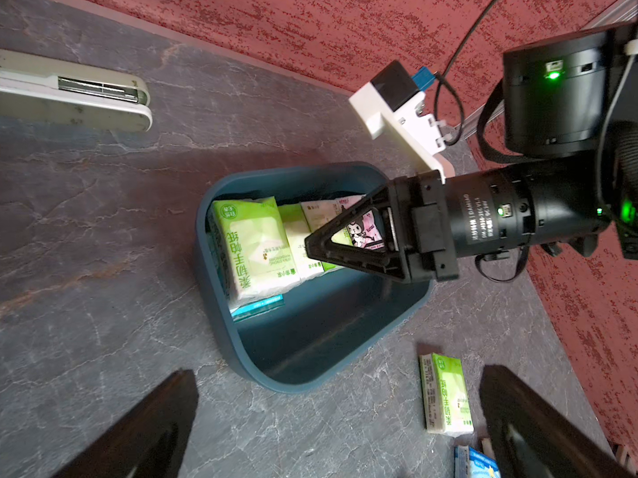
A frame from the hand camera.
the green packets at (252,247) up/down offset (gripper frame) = Down by 0.037 m.
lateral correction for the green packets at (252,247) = Left.
